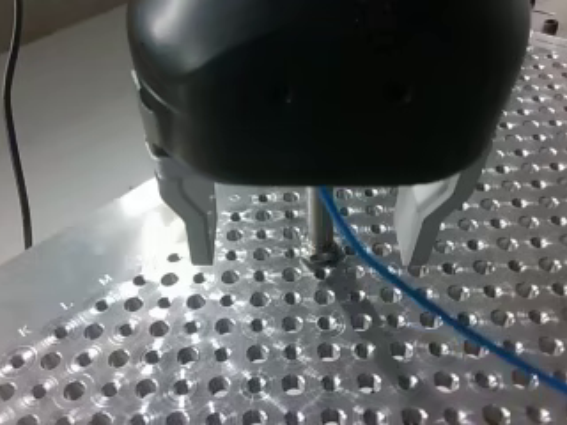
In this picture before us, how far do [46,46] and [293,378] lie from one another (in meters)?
2.271

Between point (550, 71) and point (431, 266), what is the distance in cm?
20.6

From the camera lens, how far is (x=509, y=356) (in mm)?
206

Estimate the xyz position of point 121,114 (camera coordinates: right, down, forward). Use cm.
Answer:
(-51.1, -31.0, 169.6)

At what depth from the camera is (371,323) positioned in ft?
0.730

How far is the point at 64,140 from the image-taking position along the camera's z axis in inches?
62.69

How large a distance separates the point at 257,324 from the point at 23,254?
129 mm

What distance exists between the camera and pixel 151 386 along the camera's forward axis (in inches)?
8.13

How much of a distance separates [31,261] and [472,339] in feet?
0.679

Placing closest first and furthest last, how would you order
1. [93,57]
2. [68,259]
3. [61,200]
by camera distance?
[68,259] < [61,200] < [93,57]

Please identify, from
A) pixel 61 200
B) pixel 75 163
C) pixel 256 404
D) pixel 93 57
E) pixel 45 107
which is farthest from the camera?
pixel 93 57

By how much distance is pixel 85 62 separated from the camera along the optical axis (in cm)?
200.6

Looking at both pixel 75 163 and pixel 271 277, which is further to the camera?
pixel 75 163

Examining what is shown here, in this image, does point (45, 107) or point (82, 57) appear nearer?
point (45, 107)

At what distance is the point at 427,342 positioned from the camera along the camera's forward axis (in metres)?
0.214

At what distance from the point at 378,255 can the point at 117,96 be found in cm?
169.4

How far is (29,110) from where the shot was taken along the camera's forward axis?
175.2cm

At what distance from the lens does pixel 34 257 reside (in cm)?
26.5

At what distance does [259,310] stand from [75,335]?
79 mm

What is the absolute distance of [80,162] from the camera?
59.18 inches

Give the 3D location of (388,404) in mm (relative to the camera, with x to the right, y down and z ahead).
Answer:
(38, 70, 195)

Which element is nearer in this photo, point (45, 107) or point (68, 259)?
point (68, 259)

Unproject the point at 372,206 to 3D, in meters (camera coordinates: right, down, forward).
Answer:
(0.046, -0.003, 0.278)
